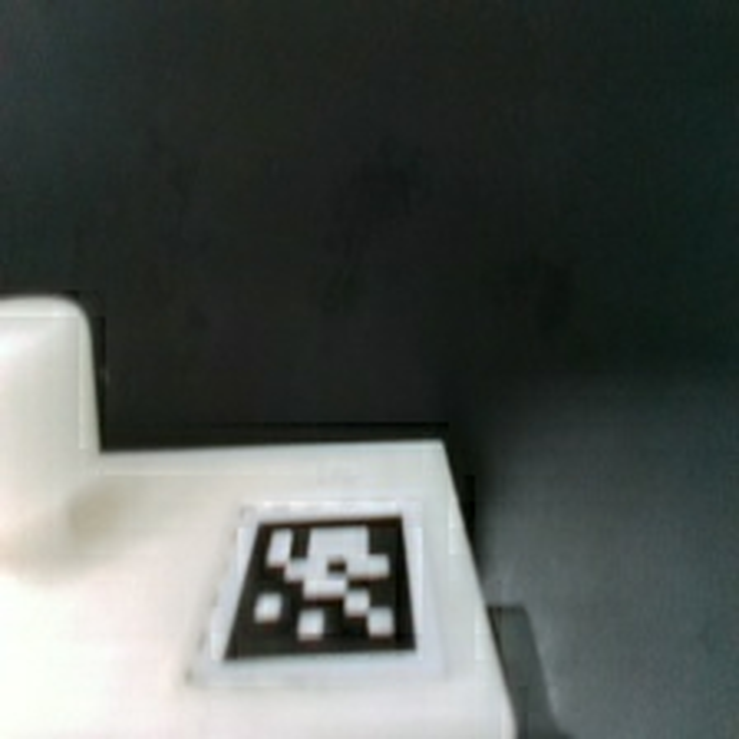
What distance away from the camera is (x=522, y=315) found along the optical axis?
0.283 feet

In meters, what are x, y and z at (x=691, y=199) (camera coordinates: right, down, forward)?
(0.050, -0.015, 0.083)

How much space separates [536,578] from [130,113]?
81mm

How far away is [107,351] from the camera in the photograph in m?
0.089

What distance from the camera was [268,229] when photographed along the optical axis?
0.085 meters

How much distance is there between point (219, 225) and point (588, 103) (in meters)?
0.059

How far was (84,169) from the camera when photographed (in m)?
0.084

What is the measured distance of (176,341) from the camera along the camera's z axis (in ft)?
0.289

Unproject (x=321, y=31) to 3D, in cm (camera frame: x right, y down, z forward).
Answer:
(-0.8, -2.9, 8.0)

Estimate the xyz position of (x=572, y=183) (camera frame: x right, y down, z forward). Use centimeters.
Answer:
(3.1, -1.6, 8.3)

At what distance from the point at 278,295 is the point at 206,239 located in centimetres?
1.3

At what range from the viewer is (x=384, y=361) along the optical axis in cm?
8.8

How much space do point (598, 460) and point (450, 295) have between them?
3.1 centimetres

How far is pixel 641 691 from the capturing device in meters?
0.097

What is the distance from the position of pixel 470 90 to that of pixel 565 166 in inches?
0.65

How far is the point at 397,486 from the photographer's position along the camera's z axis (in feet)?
0.252

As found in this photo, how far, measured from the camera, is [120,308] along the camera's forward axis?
0.087m
